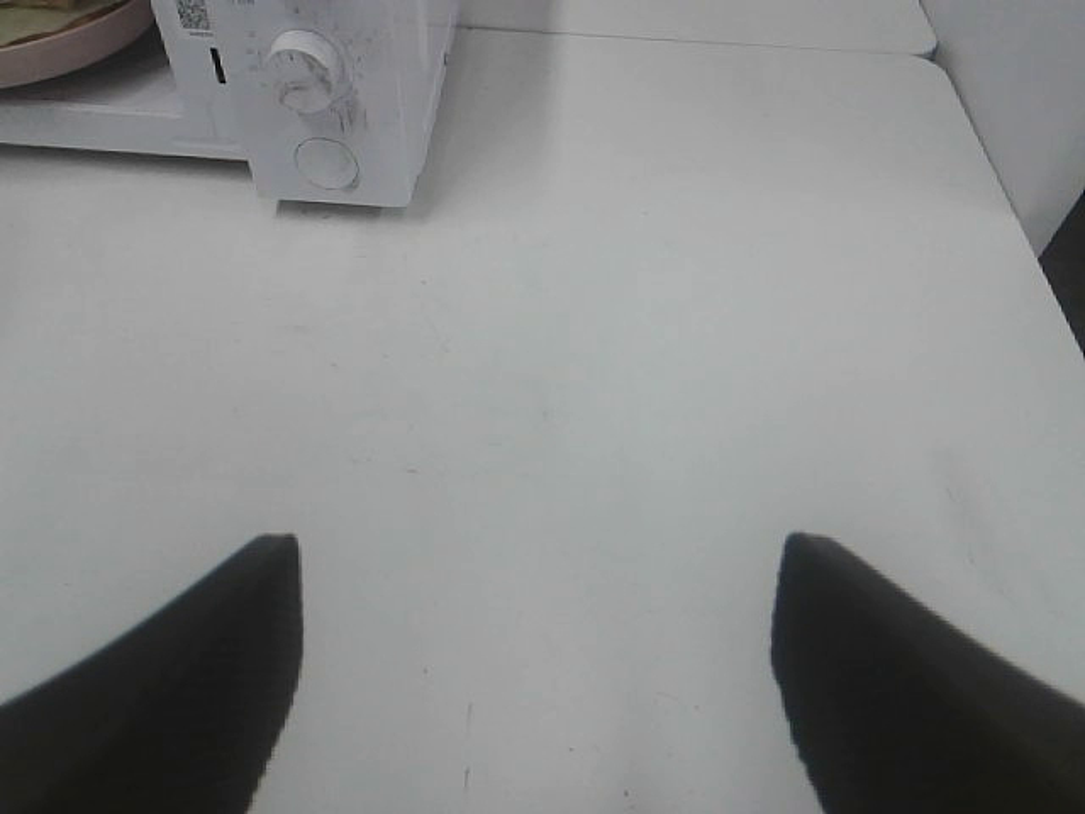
- the round button @ (326, 161) grip opening: 3.6 centimeters
